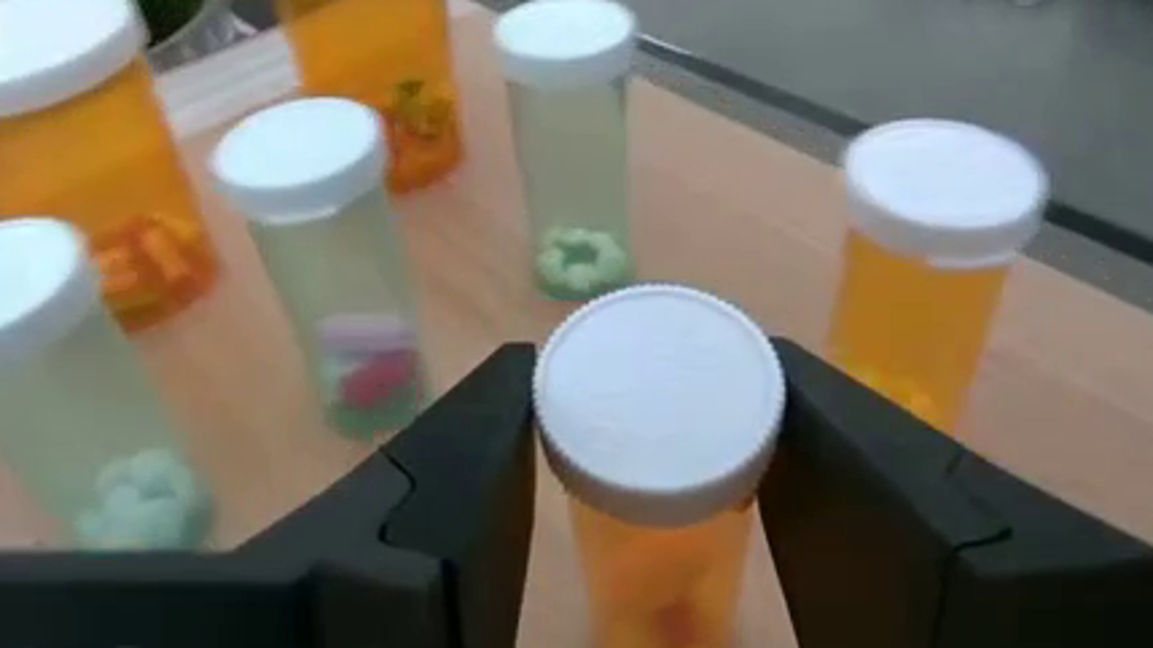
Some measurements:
Operator: Does the round white cap at 942,181 measure narrower than 0.6 in?
a. No
b. Yes
Robot: a
Operator: Is the small orange bottle at 657,375 on the right-hand or left-hand side of the round white cap at 942,181 in this picture?
a. left
b. right
Robot: a
Operator: In image coordinates, must the small orange bottle at 657,375 move up or down to reach the round white cap at 942,181?
a. down
b. up
Robot: b
